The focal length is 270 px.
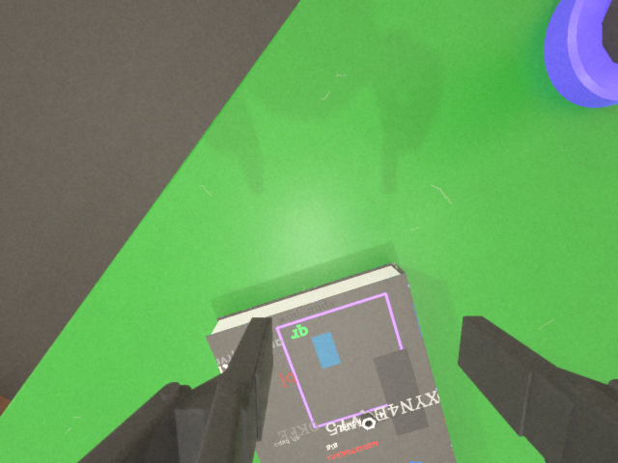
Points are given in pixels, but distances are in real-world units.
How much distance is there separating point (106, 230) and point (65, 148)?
352 mm

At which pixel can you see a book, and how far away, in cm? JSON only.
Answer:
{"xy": [346, 374], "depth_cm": 20.3}

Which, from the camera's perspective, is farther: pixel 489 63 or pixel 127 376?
pixel 127 376

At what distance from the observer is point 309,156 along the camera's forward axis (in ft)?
0.654

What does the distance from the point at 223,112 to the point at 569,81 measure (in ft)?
0.795

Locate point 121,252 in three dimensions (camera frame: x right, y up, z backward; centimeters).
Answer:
(-14.5, -1.6, -20.7)

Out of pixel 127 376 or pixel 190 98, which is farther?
pixel 190 98

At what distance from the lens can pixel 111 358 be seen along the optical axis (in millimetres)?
223

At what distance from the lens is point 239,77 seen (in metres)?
1.040

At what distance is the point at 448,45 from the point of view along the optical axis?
18.9 cm

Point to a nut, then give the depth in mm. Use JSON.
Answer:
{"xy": [368, 418], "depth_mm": 204}

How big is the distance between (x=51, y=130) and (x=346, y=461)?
145.4 cm

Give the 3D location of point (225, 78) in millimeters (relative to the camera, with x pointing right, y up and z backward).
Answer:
(-324, 593, -1039)

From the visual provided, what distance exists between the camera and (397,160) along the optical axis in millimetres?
202

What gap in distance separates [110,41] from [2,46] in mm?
395

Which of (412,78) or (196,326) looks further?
(196,326)

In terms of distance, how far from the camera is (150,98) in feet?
3.421

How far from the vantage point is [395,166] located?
0.665 feet

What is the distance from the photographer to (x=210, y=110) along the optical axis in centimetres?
105.8
